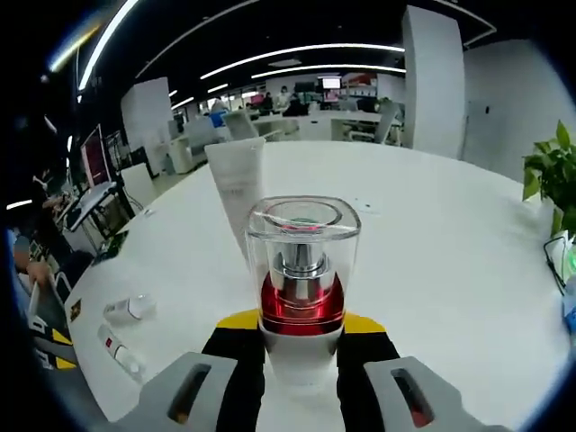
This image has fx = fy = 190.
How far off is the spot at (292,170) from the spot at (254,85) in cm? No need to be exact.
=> The distance of the spot at (254,85) from the spot at (292,170) is about 548 cm.
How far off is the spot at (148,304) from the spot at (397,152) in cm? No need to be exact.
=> The distance of the spot at (397,152) from the spot at (148,304) is about 94 cm.
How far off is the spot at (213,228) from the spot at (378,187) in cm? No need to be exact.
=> The distance of the spot at (378,187) from the spot at (213,228) is about 40 cm.
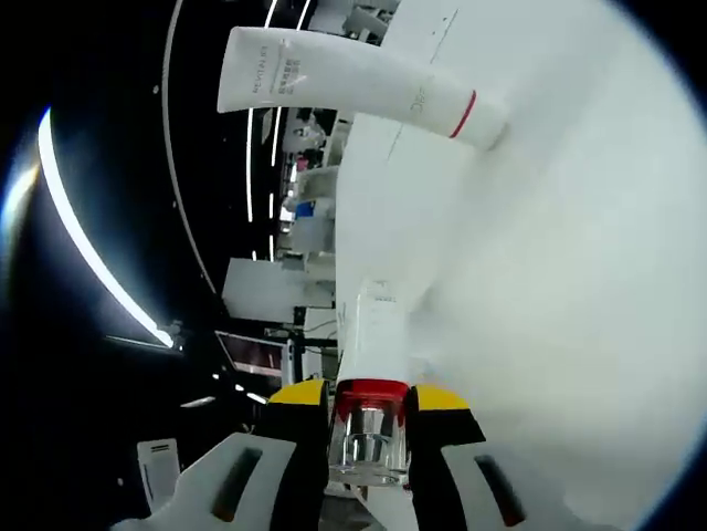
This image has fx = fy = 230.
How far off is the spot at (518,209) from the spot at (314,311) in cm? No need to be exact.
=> The distance of the spot at (314,311) from the spot at (518,209) is about 202 cm.
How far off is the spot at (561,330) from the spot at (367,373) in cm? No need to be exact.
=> The distance of the spot at (367,373) from the spot at (561,330) is about 10 cm.
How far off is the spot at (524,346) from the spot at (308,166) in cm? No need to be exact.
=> The distance of the spot at (308,166) from the spot at (524,346) is about 581 cm.
